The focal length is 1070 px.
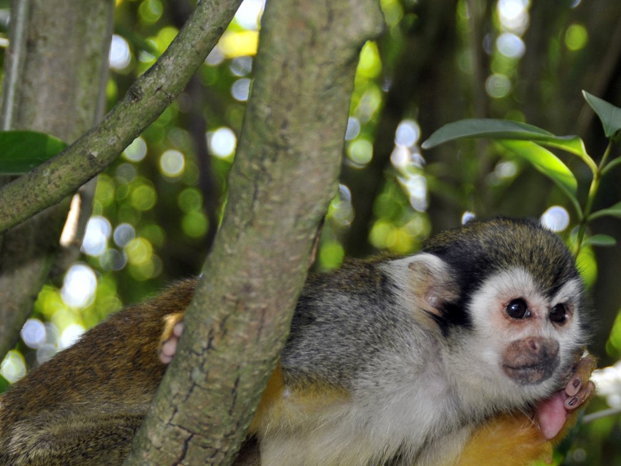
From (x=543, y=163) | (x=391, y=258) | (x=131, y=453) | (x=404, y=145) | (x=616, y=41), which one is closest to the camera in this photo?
(x=131, y=453)

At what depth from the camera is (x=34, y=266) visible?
3051mm

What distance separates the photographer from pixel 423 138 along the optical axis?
5.13 meters

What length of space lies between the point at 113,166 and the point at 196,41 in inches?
161

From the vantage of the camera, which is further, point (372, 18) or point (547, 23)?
point (547, 23)

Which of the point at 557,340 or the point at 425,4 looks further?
the point at 425,4

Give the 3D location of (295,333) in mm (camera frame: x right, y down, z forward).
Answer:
(-36, 251, 2640)

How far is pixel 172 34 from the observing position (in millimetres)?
5752

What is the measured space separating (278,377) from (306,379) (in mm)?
236

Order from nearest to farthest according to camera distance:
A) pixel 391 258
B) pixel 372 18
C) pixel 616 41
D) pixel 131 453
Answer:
pixel 372 18, pixel 131 453, pixel 391 258, pixel 616 41

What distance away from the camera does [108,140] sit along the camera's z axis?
195 cm

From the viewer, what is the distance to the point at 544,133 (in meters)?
2.16

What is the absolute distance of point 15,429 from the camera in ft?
8.08

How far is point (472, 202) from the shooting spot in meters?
4.85

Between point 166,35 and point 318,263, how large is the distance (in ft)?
4.96

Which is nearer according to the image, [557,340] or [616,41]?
[557,340]

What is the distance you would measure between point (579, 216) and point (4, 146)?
138 centimetres

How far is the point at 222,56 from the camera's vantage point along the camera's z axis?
5.46 meters

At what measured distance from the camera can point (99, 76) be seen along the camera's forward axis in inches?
124

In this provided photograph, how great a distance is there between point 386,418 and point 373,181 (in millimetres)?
2258

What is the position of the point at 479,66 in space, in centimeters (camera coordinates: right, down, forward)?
(71, -70, 449)

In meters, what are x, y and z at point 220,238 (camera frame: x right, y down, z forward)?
(-0.11, 0.01, 1.35)

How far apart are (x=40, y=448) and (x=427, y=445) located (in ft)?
3.54
